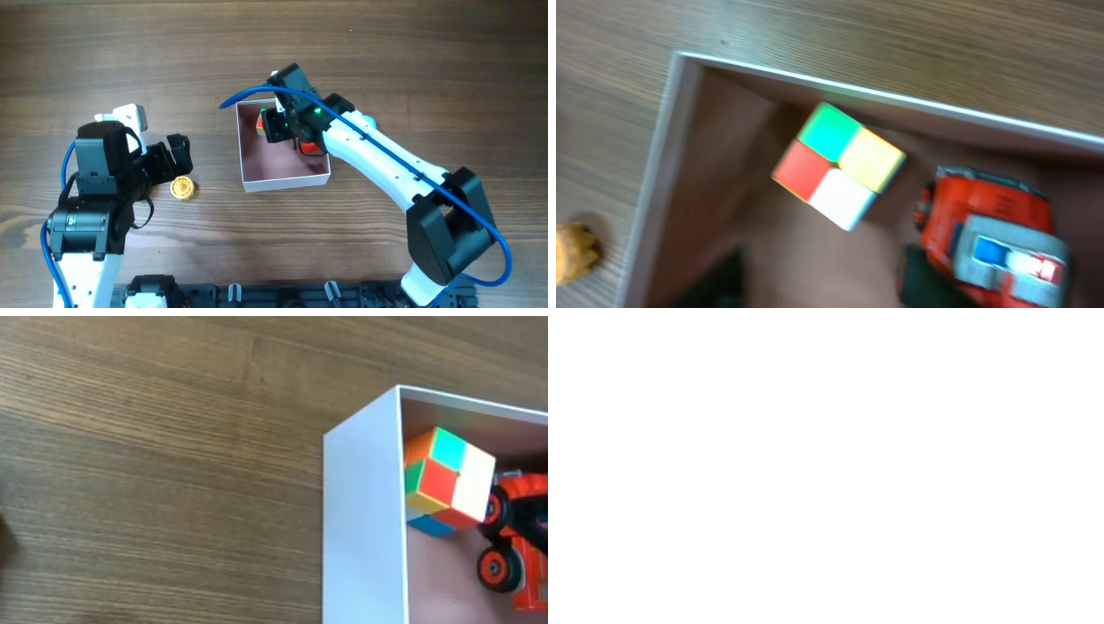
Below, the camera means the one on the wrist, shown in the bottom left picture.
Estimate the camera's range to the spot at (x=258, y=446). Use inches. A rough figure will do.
14 inches
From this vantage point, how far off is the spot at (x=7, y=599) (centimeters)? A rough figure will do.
28 centimeters
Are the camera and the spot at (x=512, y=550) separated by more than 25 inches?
No
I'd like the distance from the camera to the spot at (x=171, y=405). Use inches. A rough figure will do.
13 inches
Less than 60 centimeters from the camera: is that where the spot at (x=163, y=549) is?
Yes
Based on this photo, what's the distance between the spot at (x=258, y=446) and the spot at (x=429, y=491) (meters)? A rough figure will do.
0.11 meters
